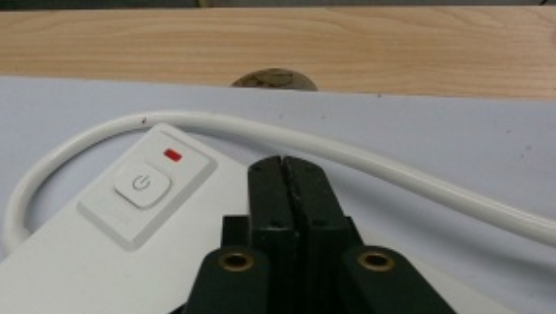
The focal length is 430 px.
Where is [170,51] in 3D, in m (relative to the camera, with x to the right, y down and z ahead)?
(-0.066, -0.064, 0.255)

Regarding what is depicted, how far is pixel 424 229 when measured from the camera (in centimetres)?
13.8

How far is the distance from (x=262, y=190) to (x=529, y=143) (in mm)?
114

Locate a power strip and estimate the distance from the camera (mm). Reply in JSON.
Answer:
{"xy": [67, 274], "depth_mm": 112}

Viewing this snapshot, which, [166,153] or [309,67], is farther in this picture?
[309,67]

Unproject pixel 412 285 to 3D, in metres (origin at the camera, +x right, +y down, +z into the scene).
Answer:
(0.020, 0.019, 0.065)

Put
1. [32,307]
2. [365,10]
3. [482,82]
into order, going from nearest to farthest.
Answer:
[32,307], [482,82], [365,10]

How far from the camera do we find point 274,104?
18.4cm

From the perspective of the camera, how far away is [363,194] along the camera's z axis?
5.87 inches

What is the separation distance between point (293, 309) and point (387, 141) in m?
0.101

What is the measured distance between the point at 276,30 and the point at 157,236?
0.575ft

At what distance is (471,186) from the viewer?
149 millimetres

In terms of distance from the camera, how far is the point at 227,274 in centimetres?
6.6

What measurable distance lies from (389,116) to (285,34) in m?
0.106

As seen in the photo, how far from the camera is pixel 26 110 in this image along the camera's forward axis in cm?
19.9

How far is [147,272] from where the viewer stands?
0.110 m

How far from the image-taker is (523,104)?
170mm

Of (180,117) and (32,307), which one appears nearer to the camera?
(32,307)
